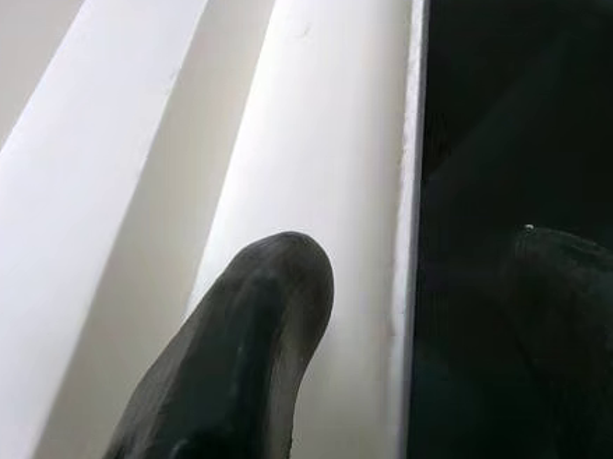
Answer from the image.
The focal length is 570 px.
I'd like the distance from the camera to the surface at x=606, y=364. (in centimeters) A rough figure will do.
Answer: 6 cm
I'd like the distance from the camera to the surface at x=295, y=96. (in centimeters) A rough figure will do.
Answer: 18 cm
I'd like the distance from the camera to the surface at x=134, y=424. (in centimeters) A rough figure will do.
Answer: 6 cm
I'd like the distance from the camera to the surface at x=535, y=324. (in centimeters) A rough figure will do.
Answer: 8 cm
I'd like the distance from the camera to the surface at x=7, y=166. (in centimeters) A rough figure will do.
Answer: 19 cm
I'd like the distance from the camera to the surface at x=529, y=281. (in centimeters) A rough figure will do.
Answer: 9 cm
